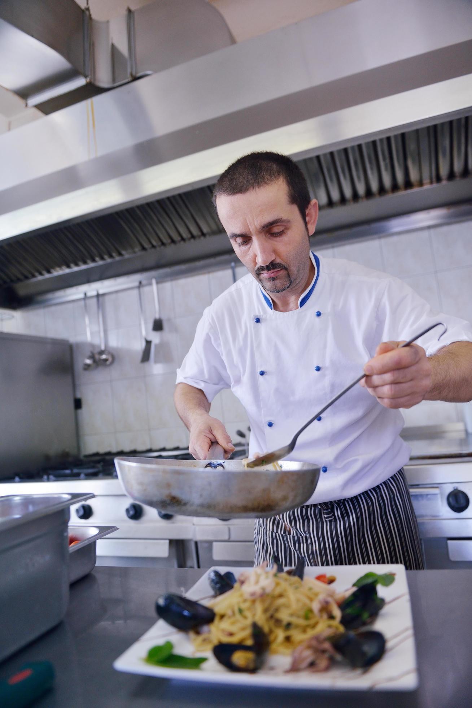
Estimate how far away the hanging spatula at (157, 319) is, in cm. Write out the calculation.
Edge pixels: (155, 279), (155, 332)
Real size ≈ 32.6 cm
Apparent size = 332 - 279 = 53 px
Focal length ≈ 500 px
Distance = focal length · real size / apparent size = 500 · 32.6 / 53 = 307.5 cm
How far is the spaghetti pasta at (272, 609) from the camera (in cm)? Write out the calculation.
Edge pixels: (208, 605), (340, 610)
Real size ≈ 17.9 cm
Apparent size = √((340 - 208)² + (610 - 605)²) = 132 px
Distance = focal length · real size / apparent size = 500 · 17.9 / 132 = 67.8 cm
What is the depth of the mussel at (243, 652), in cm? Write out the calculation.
Edge pixels: (219, 663), (266, 634)
Real size ≈ 6.6 cm
Apparent size = √((266 - 219)² + (663 - 634)²) = 55 px
Distance = focal length · real size / apparent size = 500 · 6.6 / 55 = 60.0 cm
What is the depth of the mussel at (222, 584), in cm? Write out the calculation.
Edge pixels: (208, 582), (236, 582)
Real size ≈ 4.4 cm
Apparent size = 236 - 208 = 28 px
Distance = focal length · real size / apparent size = 500 · 4.4 / 28 = 78.6 cm
